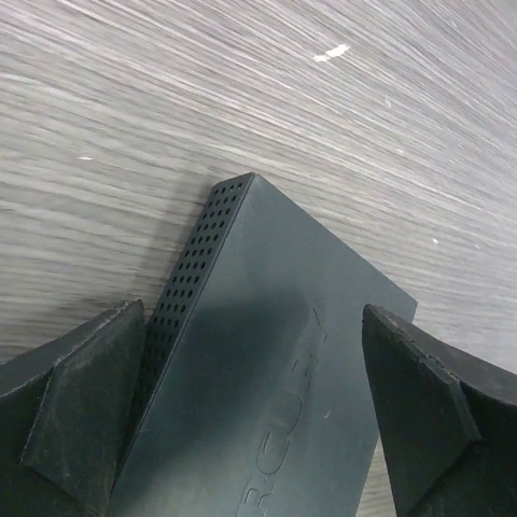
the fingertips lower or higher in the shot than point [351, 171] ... lower
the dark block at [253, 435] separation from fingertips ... 0.037 metres
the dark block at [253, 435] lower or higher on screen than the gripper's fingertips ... lower
